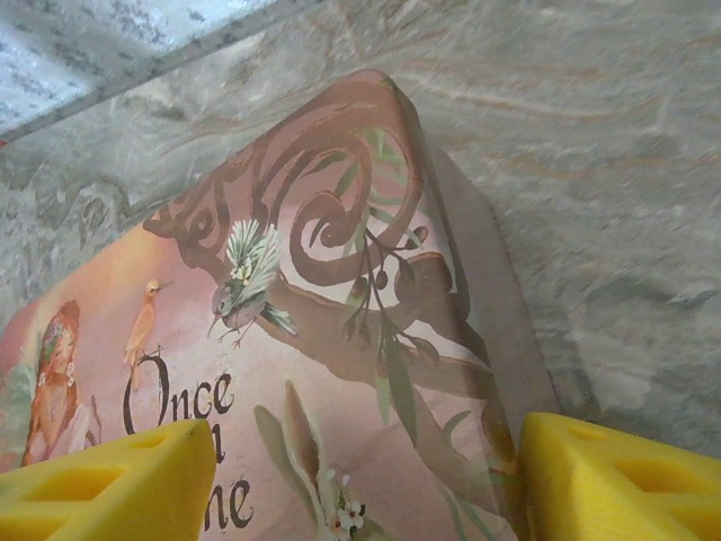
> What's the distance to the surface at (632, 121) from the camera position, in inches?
6.3 in
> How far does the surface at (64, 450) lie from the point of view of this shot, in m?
0.166 m
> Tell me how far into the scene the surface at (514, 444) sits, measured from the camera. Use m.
0.088 m
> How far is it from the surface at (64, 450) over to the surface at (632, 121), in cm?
24.5 cm
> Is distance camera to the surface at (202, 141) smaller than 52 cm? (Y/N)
Y
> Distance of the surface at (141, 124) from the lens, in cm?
39.3 cm
